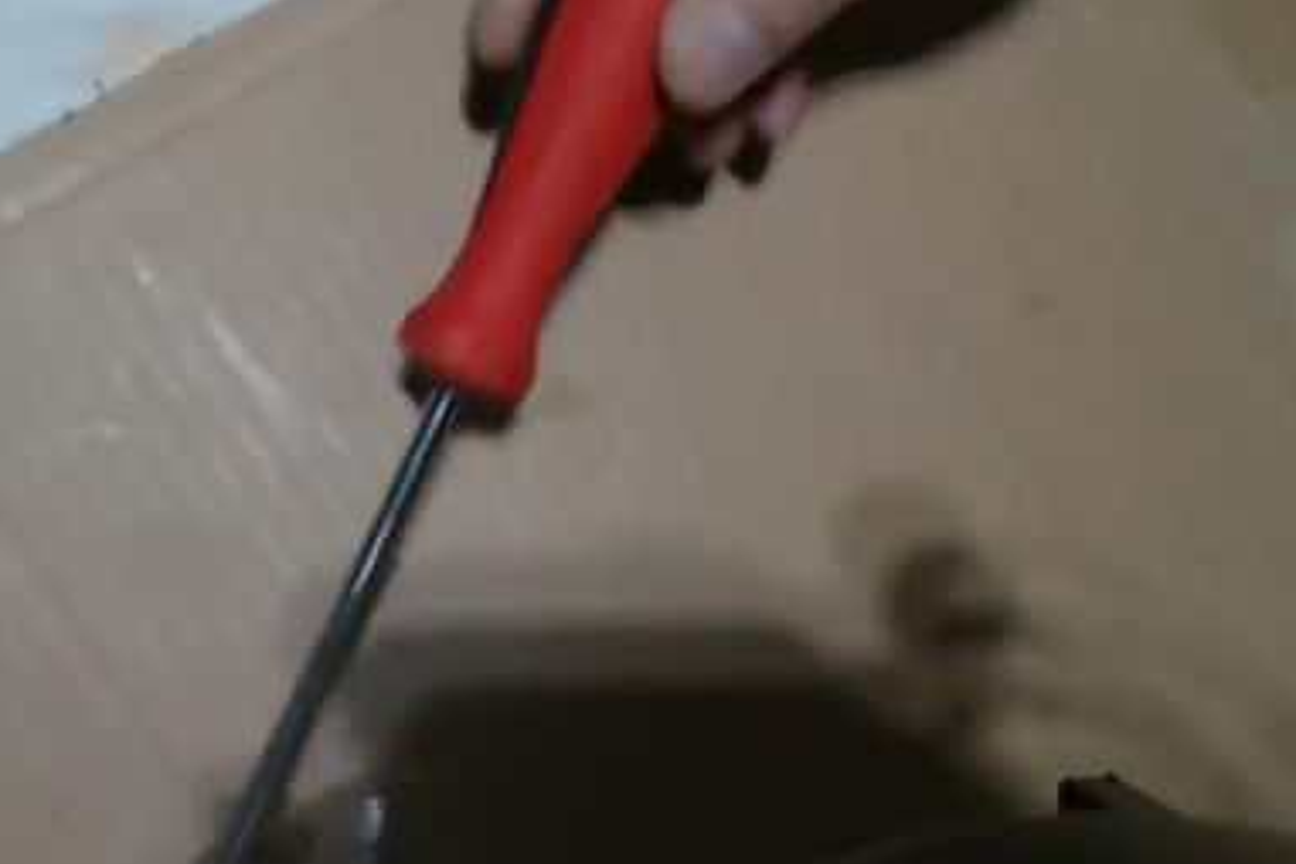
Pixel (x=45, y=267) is 0.000 m above the work surface.
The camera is 0.322 m above the work surface.
